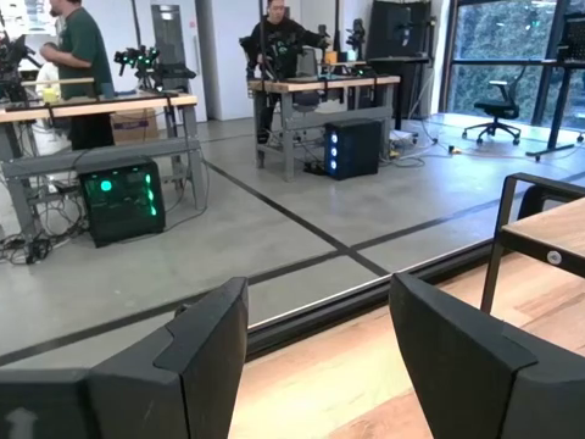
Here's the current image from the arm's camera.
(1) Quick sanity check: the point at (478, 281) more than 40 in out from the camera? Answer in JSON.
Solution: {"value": false}
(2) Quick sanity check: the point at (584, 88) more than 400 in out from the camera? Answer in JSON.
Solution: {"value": false}
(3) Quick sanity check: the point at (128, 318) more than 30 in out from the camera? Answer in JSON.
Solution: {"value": true}
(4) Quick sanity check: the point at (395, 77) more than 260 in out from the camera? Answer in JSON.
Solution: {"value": false}
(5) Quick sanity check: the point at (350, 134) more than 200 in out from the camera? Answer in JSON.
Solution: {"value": false}
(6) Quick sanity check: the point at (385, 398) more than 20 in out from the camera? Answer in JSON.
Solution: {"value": false}
